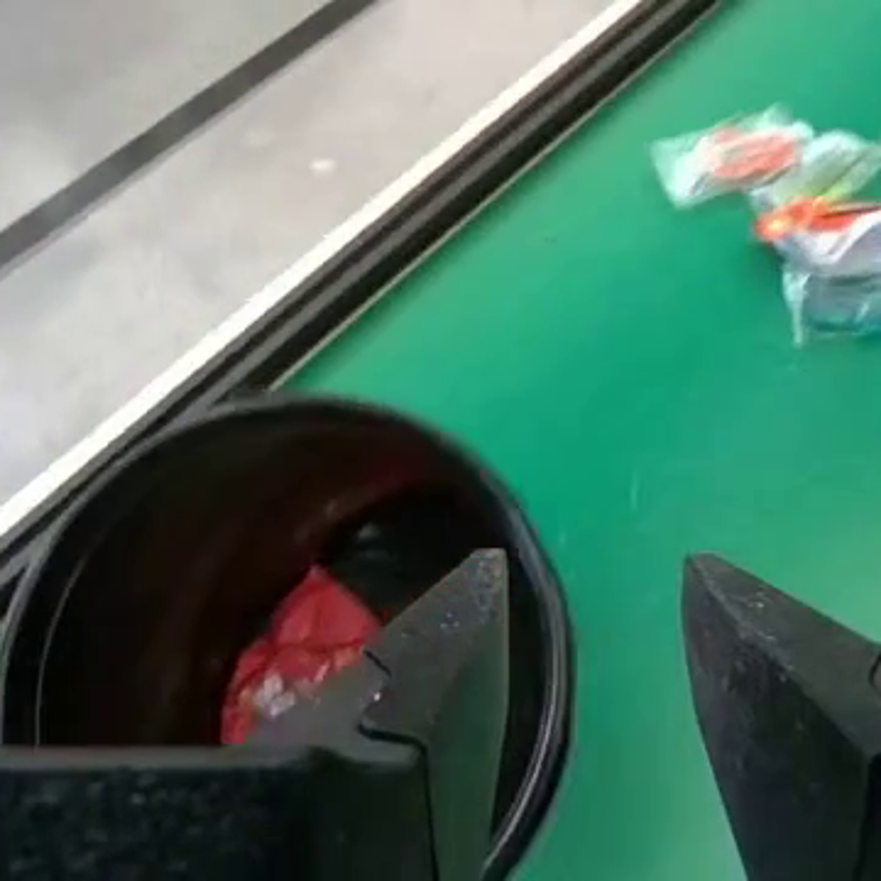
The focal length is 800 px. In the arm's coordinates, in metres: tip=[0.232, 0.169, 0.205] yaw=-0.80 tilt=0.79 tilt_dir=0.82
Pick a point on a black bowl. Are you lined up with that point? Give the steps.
Black bowl: pixel (299, 480)
Going straight down, the gripper lands at: (581, 736)
Error right in the image ≈ -0.093 m
Error up in the image ≈ 0.074 m
Image right, in the arm's axes = (cos(yaw), sin(yaw)) = (cos(-0.80), sin(-0.80)) = (0.697, -0.717)
Image up, in the arm's axes = (-sin(yaw), cos(yaw)) = (0.717, 0.697)
Move = error right × image right + error up × image up = -0.093 × (0.697, -0.717) + 0.074 × (0.717, 0.697) = (-0.012, 0.118) m
Target = tip + move = (0.232, 0.169) + (-0.012, 0.118) = (0.220, 0.287) m
Distance to move = √((-0.012)² + 0.118²) = 0.119 m
Lined up (within 0.02 m)? 0.119 ≥ 0.02, so no
